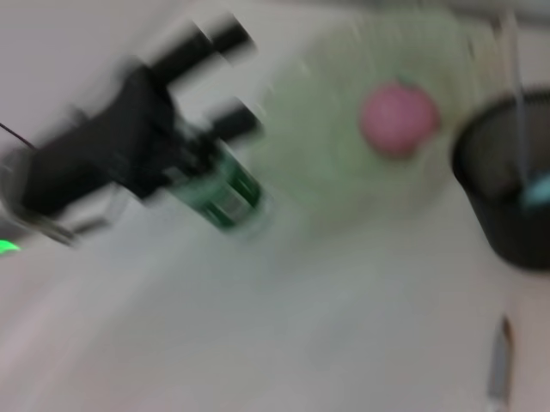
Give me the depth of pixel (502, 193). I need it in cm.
34.5 cm
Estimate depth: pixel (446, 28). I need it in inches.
17.2 in
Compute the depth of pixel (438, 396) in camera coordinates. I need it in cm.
33.6 cm
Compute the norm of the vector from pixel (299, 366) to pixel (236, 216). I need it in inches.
5.5 in
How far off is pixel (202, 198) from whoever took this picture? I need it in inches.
17.0 in
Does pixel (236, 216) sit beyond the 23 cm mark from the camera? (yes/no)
yes
